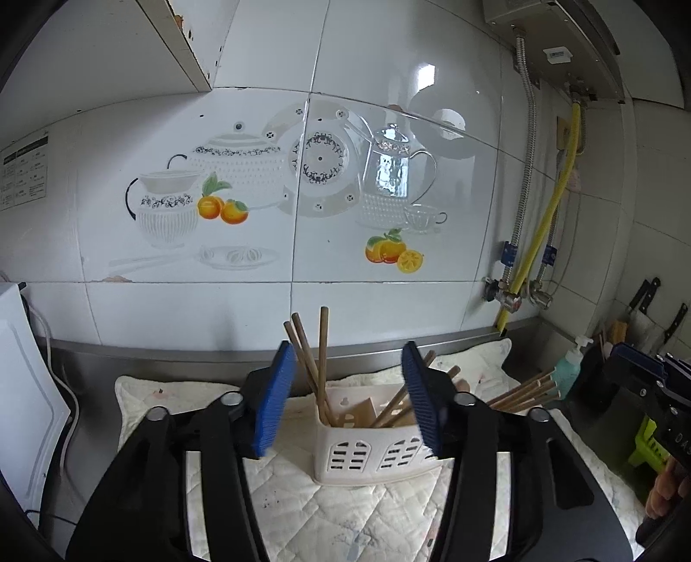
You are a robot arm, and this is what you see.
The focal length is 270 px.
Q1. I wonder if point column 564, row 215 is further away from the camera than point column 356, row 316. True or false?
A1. True.

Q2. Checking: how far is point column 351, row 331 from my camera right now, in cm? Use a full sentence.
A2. The z-distance from the camera to point column 351, row 331 is 41.4 centimeters.

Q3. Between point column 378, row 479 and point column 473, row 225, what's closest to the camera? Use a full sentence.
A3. Of point column 378, row 479 and point column 473, row 225, the lower depth value goes to point column 378, row 479.

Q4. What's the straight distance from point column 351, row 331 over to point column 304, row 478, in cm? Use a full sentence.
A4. As the crow flies, point column 351, row 331 to point column 304, row 478 is 23.7 centimeters.

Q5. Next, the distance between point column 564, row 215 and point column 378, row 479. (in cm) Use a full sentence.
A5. Point column 378, row 479 lies at a distance from point column 564, row 215 of about 71.5 centimeters.

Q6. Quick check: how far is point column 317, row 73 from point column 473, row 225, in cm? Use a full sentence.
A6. Going straight from point column 317, row 73 to point column 473, row 225 covers 34.2 centimeters.

